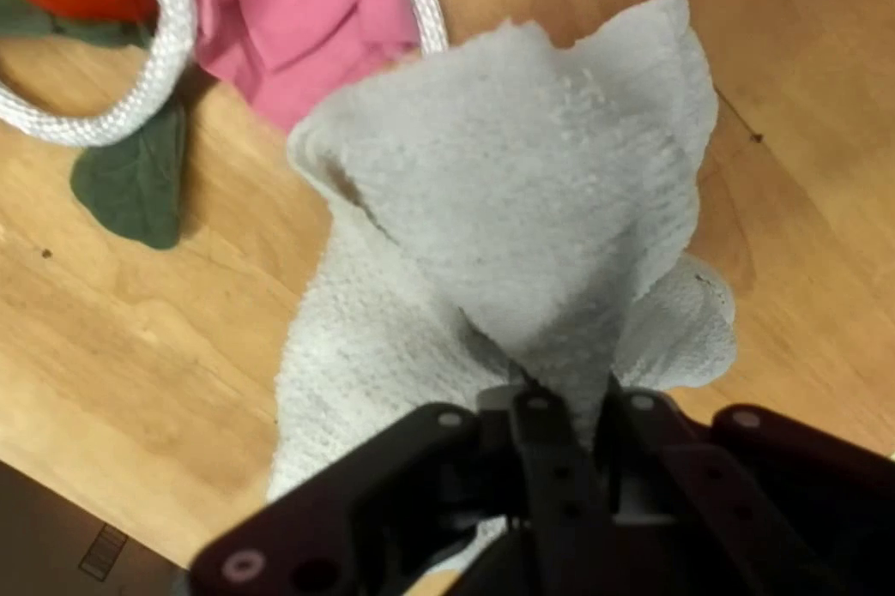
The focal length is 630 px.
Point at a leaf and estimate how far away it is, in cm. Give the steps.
Position in the image: (133, 185)
Edges: (72, 166), (186, 173)
Apparent span = sqrt((186 - 72)^2 + (173 - 166)^2) = 114 px
Real span: about 5.6 cm
Depth = focal length * real span / apparent span = 630 * 5.6 / 114 = 30.9 cm
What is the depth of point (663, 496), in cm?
10.2
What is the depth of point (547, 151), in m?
0.142
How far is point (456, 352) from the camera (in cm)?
15.1
